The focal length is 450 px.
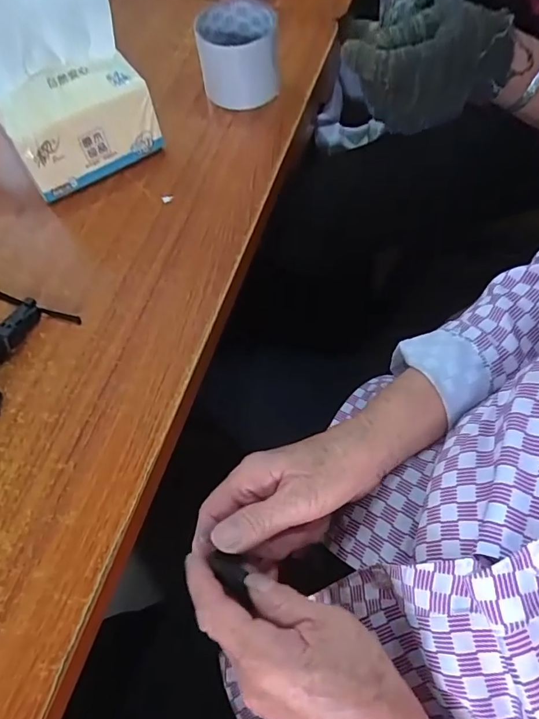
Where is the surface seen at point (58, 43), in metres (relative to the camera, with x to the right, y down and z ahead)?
(-0.179, -0.265, 0.444)

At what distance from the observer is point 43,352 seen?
1.319ft

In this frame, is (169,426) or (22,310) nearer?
(169,426)

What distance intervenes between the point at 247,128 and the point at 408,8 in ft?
0.592

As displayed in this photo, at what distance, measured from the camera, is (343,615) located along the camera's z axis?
0.229 meters

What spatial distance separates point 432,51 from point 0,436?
49.2cm

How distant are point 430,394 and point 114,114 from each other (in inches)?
15.17

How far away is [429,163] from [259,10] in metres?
0.268

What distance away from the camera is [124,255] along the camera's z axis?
17.87 inches

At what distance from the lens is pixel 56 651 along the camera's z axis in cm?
28.0

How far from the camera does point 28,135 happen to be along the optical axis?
433 millimetres

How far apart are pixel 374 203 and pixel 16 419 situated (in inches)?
20.46

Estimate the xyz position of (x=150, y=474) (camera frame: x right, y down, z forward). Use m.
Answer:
(-0.090, 0.089, 0.341)

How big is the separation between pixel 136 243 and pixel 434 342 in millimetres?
294

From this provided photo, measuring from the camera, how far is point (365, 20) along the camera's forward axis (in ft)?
2.605

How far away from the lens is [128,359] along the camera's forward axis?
395 mm

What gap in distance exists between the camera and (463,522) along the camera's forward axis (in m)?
0.239

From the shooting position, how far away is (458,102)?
1.573 ft

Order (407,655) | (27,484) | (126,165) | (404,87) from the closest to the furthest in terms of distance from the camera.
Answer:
(407,655)
(27,484)
(404,87)
(126,165)

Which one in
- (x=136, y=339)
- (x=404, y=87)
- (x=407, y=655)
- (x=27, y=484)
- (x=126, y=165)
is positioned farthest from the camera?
(x=126, y=165)

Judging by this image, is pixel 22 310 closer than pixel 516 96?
Yes

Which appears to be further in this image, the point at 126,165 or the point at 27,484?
the point at 126,165

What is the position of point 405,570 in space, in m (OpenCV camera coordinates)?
(0.078, 0.120, 0.241)
